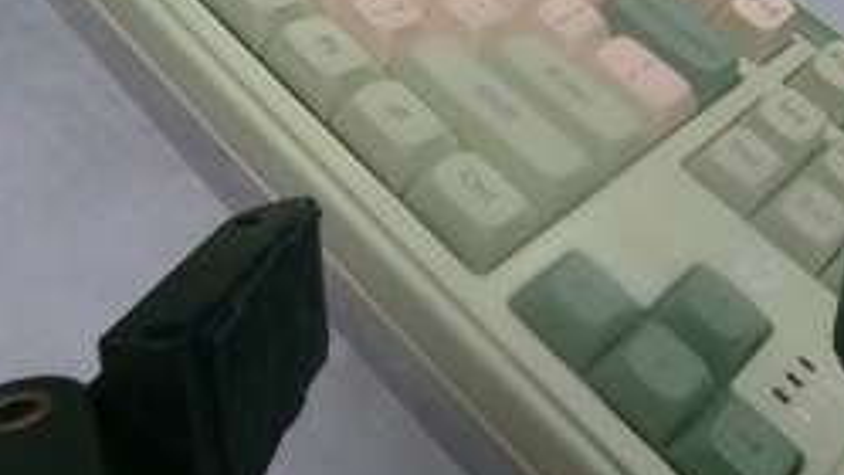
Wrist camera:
The Euclidean distance from the keyboard at [588, 134] to the Ctrl key at [462, 198] measures 3.4 centimetres.
The Ctrl key at [462, 198] is roughly 2.2 centimetres across.
